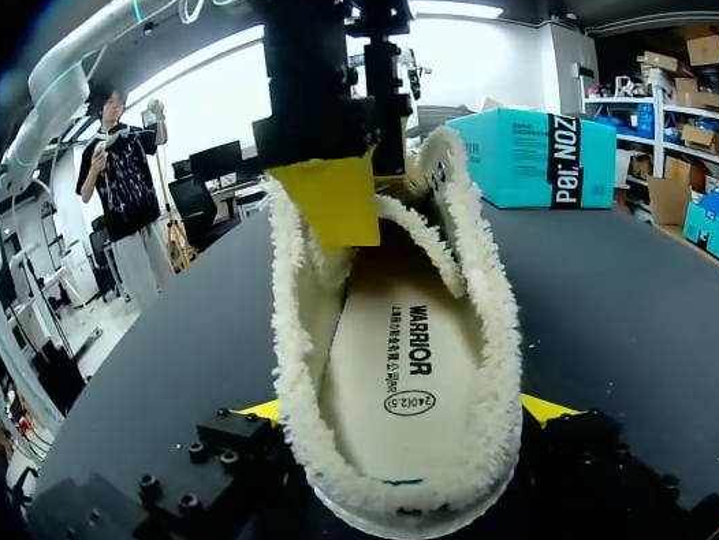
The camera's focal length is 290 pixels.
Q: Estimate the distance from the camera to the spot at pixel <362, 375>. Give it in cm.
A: 10.0 cm
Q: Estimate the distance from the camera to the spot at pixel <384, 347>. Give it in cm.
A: 11.3 cm
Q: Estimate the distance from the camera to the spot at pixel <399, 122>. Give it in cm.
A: 14.2 cm
